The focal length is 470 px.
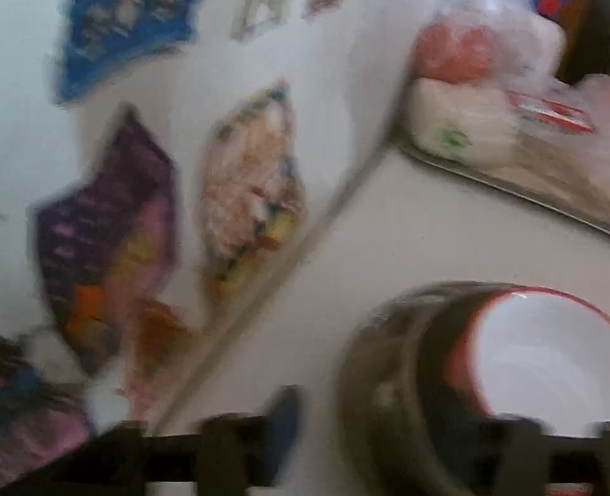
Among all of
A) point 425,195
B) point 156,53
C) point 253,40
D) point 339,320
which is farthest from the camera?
point 425,195

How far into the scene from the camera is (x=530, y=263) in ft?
1.03

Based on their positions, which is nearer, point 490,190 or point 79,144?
point 79,144

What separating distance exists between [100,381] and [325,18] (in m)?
0.17

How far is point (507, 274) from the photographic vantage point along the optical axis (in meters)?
0.30

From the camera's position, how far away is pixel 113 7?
89 millimetres

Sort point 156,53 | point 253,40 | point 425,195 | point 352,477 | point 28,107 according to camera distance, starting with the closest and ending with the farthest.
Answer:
point 28,107
point 156,53
point 253,40
point 352,477
point 425,195

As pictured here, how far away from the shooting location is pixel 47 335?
0.10 meters

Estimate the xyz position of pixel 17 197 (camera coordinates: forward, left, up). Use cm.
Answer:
(8.5, 6.0, 1.1)

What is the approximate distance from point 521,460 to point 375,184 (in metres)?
0.30

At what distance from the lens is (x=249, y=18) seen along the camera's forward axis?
0.14 m

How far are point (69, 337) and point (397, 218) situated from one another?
0.26 meters

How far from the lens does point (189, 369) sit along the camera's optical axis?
0.19 m

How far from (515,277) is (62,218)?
0.932 feet

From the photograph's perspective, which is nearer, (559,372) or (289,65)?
(559,372)

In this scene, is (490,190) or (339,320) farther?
(490,190)

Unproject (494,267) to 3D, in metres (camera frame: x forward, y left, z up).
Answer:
(0.305, -0.128, -0.012)

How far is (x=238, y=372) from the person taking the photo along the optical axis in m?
0.22

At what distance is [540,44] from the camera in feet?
1.26

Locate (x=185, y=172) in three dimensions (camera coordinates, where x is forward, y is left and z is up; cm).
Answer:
(14.9, 3.9, 2.4)

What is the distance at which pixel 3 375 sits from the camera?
93mm

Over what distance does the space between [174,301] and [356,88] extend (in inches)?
7.10

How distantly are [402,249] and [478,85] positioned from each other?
177 mm
